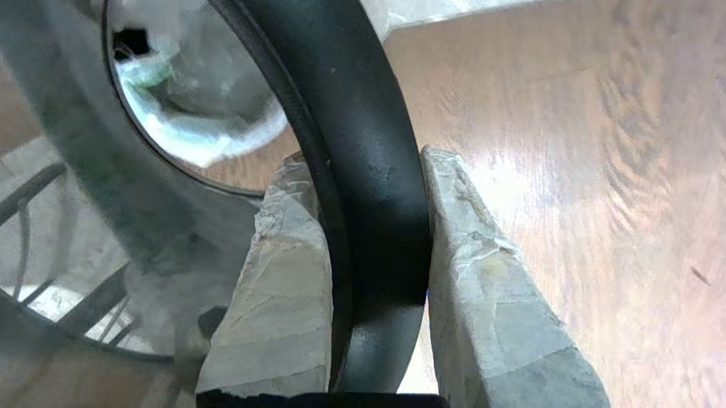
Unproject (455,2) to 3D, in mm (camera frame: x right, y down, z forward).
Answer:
(147, -326, 788)

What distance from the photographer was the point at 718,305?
36.31 inches

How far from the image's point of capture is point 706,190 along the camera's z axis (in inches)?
35.22

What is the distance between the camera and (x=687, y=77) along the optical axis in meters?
0.882

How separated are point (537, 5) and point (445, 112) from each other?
0.232m

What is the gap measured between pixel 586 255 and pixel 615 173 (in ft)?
0.508

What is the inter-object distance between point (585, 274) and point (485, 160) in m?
0.288

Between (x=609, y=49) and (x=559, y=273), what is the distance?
0.399 meters

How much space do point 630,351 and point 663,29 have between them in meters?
0.578

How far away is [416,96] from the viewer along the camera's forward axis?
0.803m

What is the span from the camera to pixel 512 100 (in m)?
0.835

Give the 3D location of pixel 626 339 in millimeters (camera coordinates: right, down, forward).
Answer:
(482, 250, 933)

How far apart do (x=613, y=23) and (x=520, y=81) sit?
18.9 cm

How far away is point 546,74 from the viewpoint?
83.8 centimetres

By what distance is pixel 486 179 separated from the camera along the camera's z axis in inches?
33.47

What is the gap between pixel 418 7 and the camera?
77.9 cm

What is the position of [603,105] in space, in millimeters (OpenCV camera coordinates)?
(415, -172, 868)

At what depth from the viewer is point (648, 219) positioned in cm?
91.6
